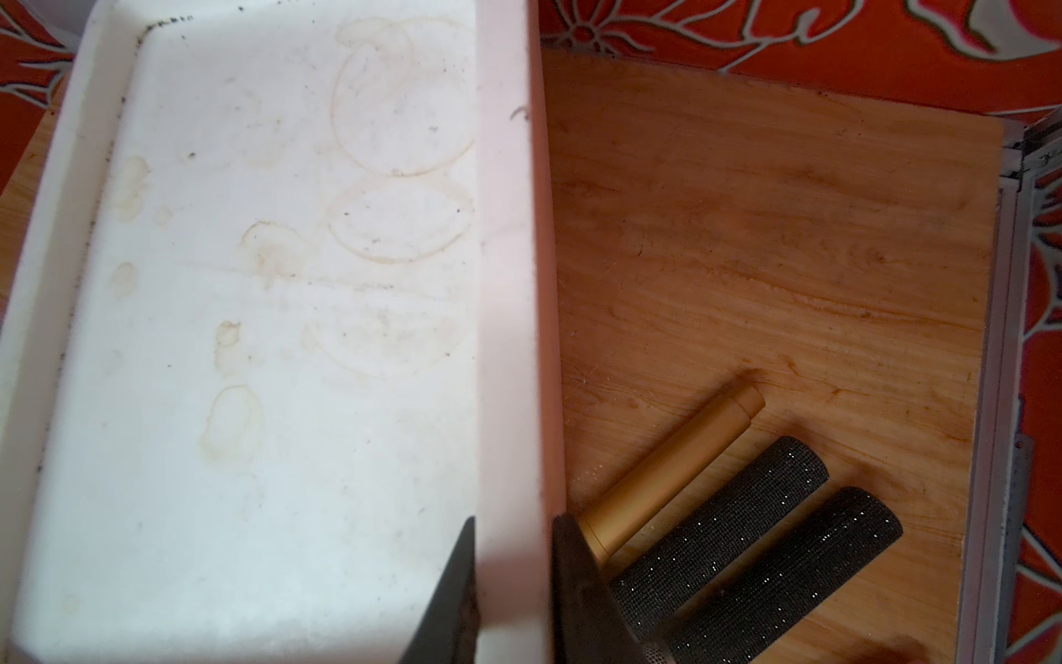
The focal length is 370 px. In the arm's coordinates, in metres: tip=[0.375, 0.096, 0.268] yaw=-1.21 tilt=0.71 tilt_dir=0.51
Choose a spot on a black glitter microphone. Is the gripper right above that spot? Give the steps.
Black glitter microphone: pixel (783, 476)
Where the gripper would land: (524, 539)
Offset right in the image ≈ 0.176 m
Offset up in the image ≈ -0.007 m, ignoring height (the point only appears above the landing spot because of the viewpoint)
Image right, in the arm's axes = (cos(yaw), sin(yaw)) = (cos(-1.21), sin(-1.21)) = (0.353, -0.936)
Image up, in the arm's axes = (-sin(yaw), cos(yaw)) = (0.936, 0.353)
Move = offset right × image right + offset up × image up = 0.176 × (0.353, -0.936) + (-0.007) × (0.936, 0.353) = (0.056, -0.167) m
Goal = tip + move = (0.375, 0.096) + (0.056, -0.167) = (0.431, -0.071) m
Distance to move = √(0.056² + (-0.167)²) = 0.176 m
Lined up (within 0.02 m)? 0.176 ≥ 0.02, so no
